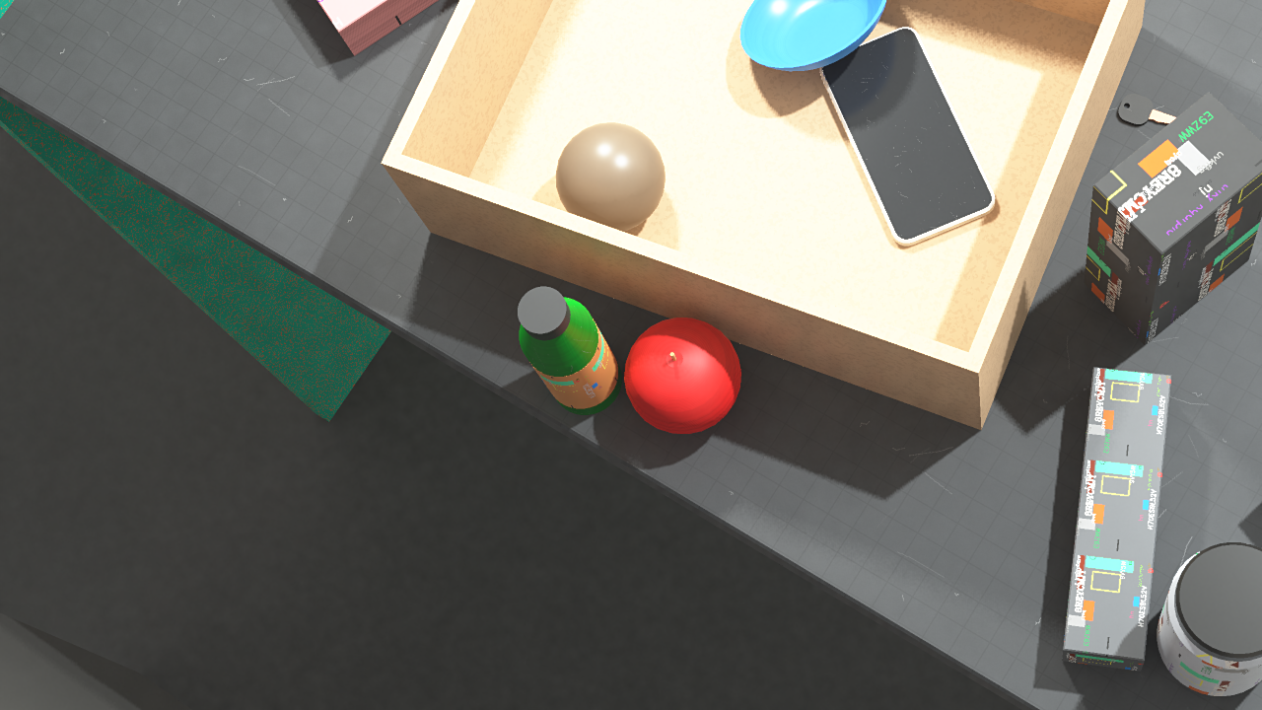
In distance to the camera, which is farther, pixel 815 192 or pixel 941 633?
pixel 815 192

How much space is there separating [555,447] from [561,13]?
3.045ft

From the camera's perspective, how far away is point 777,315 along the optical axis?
4.173 ft

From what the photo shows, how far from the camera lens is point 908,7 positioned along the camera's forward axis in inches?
55.97

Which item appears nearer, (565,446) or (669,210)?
(669,210)

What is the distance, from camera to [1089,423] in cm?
127.4

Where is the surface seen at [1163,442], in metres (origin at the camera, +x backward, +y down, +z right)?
(-1.263, 0.053, 0.323)

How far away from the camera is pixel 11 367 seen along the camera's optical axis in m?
2.476

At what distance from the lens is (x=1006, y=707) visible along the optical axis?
7.068 ft

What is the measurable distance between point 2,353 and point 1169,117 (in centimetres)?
157.9

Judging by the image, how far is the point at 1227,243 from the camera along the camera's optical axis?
49.35 inches

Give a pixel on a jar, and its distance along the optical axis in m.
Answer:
(1215, 620), 1.143 m

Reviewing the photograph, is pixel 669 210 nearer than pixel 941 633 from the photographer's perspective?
No

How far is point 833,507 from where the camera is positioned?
1325 millimetres

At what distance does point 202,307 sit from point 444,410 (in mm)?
413

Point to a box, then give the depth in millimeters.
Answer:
(1175,218), 1175 millimeters

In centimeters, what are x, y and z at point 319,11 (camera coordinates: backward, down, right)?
(-150.4, -24.8, -22.5)

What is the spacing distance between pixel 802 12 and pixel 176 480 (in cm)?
121.6

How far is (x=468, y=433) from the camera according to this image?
7.712 ft
